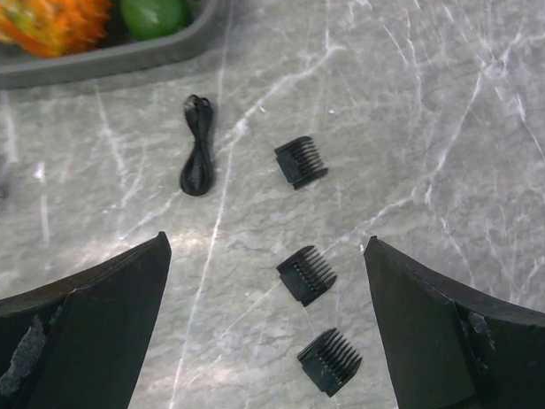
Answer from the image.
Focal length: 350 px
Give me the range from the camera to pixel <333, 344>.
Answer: 34.9 cm
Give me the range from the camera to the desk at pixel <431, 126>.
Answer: 37.8 cm
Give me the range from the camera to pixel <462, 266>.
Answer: 35.6 cm
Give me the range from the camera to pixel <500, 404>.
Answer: 6.3 cm
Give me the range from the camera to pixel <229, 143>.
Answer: 38.7 cm
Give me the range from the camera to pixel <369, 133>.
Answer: 38.1 cm
